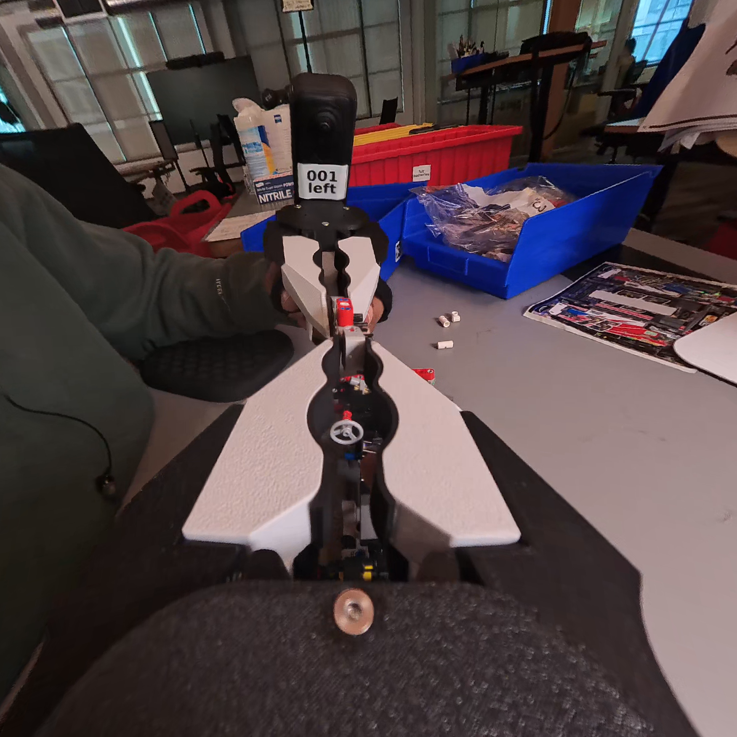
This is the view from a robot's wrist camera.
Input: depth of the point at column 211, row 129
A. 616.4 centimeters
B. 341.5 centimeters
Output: B. 341.5 centimeters
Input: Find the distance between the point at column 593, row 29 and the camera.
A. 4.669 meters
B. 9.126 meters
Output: A. 4.669 meters
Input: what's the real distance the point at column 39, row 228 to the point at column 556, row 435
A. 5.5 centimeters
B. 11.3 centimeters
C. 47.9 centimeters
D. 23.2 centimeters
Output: C. 47.9 centimeters
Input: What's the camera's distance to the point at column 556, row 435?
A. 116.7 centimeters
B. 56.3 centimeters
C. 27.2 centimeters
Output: C. 27.2 centimeters
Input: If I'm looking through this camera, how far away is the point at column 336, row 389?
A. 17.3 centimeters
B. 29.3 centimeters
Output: A. 17.3 centimeters
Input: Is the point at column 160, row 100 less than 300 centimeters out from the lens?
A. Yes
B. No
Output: B. No
